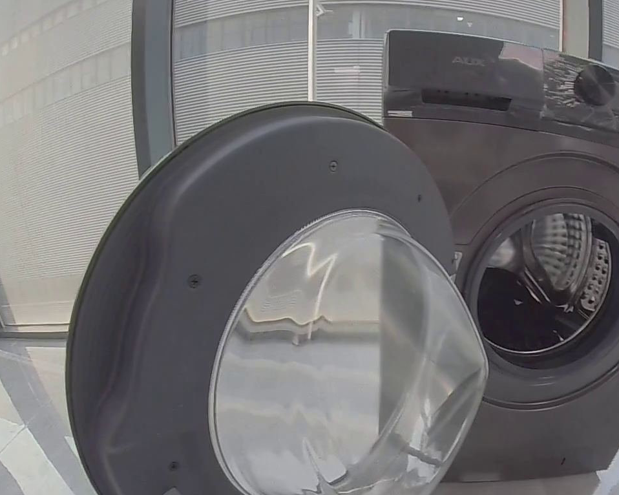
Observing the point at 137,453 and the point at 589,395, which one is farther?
the point at 589,395

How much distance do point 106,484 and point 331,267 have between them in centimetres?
21.1

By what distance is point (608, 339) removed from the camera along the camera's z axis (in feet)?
1.413

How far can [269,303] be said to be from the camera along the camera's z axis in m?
0.226

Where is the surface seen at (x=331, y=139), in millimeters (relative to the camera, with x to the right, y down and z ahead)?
(14, -78, 245)

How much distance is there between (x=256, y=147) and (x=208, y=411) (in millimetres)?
168

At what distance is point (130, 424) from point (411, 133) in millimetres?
441

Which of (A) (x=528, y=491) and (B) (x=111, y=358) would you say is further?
(A) (x=528, y=491)

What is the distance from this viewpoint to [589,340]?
18.56 inches

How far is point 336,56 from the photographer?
3.858 ft

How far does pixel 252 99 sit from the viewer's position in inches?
49.15

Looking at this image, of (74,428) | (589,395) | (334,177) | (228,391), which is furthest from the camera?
(589,395)

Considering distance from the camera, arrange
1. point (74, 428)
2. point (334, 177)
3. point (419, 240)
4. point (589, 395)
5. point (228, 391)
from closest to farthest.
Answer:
1. point (74, 428)
2. point (228, 391)
3. point (334, 177)
4. point (419, 240)
5. point (589, 395)

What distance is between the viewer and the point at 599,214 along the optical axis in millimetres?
399

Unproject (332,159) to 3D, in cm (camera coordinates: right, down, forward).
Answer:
(1.5, -6.4, 24.9)

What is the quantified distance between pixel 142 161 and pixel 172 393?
118.8 centimetres

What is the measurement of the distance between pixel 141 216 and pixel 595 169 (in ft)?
1.807

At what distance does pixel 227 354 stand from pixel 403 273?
0.533 feet

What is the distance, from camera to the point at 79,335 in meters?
0.163

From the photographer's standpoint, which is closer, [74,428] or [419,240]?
[74,428]

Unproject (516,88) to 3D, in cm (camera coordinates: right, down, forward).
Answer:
(25.6, -22.7, 38.6)

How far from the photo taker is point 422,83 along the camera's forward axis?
412 mm

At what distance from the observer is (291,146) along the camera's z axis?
0.737ft
